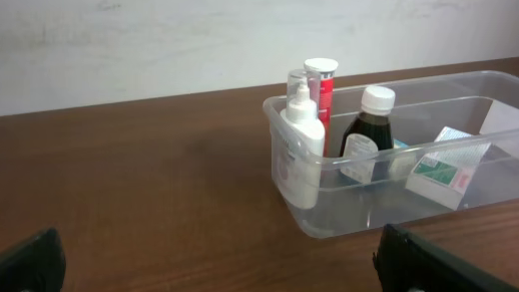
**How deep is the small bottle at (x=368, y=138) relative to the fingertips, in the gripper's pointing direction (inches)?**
Close to 8.9 in.

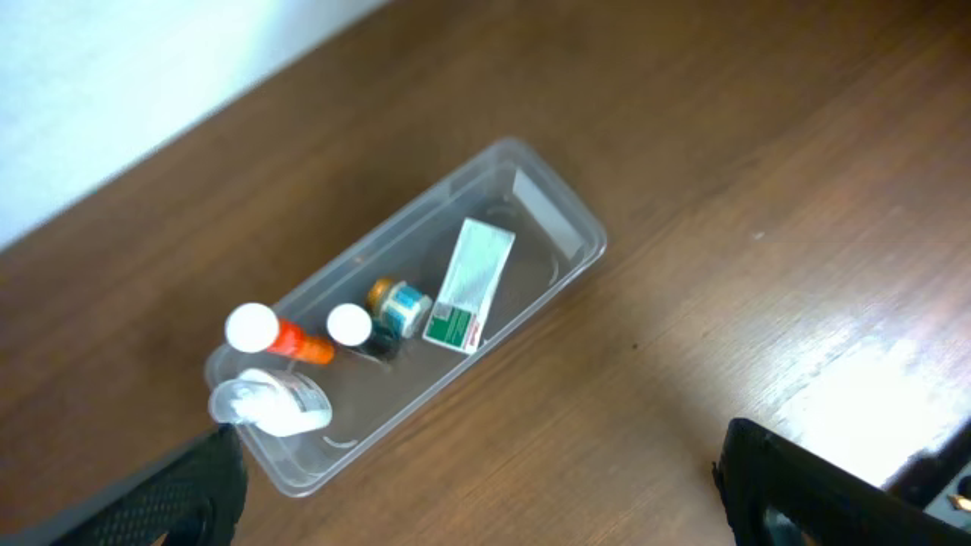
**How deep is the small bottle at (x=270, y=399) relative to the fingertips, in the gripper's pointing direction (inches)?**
Close to 8.5 in.

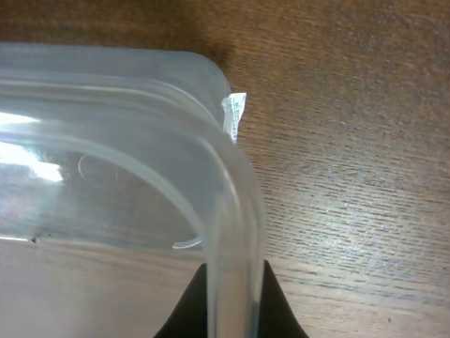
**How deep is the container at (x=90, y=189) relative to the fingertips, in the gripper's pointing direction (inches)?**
Close to 2.9 in.

